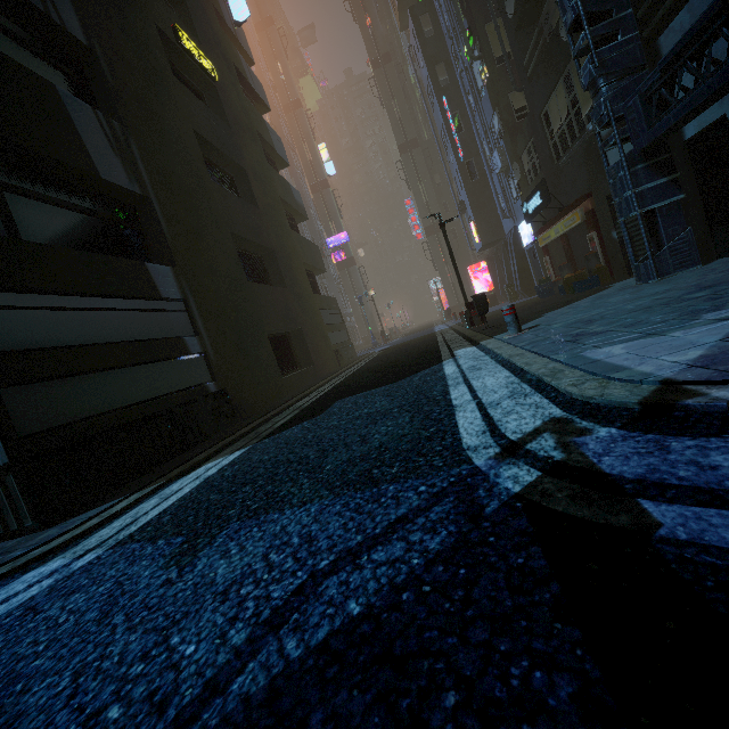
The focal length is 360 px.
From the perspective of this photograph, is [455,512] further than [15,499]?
No

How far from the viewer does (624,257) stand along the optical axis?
434 inches

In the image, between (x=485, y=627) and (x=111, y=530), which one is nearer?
(x=485, y=627)

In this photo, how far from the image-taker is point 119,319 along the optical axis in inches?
232

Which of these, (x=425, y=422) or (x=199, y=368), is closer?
(x=425, y=422)

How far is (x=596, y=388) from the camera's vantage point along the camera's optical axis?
255 cm

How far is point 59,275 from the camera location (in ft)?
16.7

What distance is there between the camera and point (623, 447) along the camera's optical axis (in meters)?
1.74

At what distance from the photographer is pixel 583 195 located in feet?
37.7

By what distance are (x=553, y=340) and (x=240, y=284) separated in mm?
8165

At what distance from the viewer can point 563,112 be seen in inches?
462

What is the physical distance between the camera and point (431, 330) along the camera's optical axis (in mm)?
22297

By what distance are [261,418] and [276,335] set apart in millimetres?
5722

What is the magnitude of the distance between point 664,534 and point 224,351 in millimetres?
8370

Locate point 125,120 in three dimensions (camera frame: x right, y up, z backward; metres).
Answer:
(-4.95, 5.07, -7.56)

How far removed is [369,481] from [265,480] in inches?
48.4

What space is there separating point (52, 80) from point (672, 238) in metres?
12.2

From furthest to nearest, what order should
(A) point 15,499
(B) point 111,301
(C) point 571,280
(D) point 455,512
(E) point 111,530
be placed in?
(C) point 571,280 → (B) point 111,301 → (A) point 15,499 → (E) point 111,530 → (D) point 455,512

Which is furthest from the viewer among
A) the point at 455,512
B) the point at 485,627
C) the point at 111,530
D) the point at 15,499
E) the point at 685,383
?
the point at 15,499

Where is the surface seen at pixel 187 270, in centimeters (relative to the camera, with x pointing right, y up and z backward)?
(-387, 205, -796)

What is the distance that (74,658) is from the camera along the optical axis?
1.55m

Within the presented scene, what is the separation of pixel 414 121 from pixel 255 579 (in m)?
51.3

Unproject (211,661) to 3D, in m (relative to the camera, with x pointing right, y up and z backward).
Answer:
(-0.53, -1.03, -1.27)
